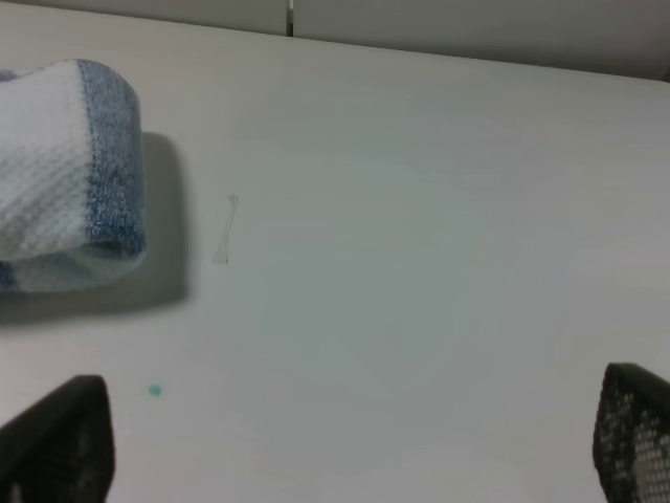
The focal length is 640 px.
[request] Estimate the camera's range to point [186, 39]. In inches, please.
[reply] 24.7
[request] Estimate the distance between the camera and point [224, 55]. In inches, please.
[reply] 24.3
[request] Figure out whether point [608, 209] or point [230, 33] is nearer the camera.
[reply] point [608, 209]
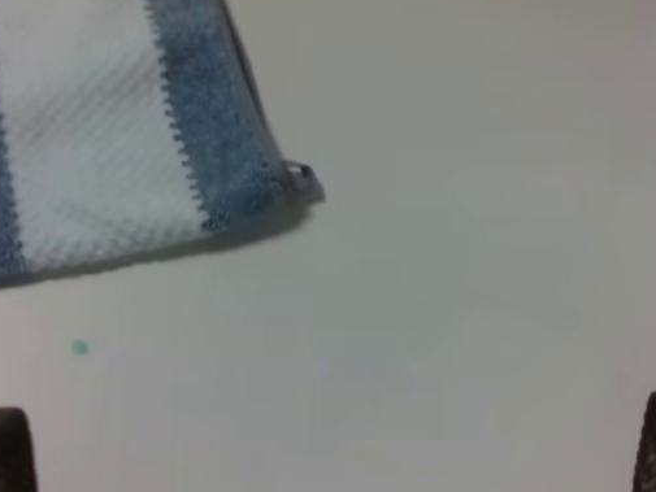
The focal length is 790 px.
[request] Estimate the camera's range to point [251, 194]. In inches, please.
[reply] 16.1
[request] Estimate the distance between the camera and point [456, 270]. In inches, please.
[reply] 17.1
[request] Figure out whether point [291, 484] or point [152, 90] is nearer the camera.
[reply] point [291, 484]
